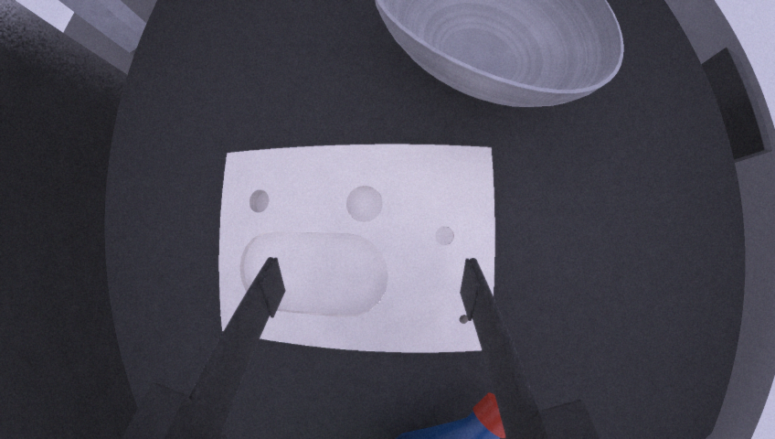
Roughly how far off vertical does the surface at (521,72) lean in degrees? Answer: 49
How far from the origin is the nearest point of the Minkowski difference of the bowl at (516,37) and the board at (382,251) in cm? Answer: 3
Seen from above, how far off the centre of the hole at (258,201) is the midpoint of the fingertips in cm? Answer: 9
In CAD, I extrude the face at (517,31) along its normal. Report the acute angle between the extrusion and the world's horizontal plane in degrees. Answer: 47
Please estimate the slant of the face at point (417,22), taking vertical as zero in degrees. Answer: 41
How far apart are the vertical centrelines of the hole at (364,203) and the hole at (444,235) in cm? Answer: 5
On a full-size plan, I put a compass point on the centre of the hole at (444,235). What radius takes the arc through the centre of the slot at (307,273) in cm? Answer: 9
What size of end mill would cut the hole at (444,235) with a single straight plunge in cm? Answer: 1
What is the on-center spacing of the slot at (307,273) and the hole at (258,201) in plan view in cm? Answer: 6
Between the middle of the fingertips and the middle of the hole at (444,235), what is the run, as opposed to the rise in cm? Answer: 5
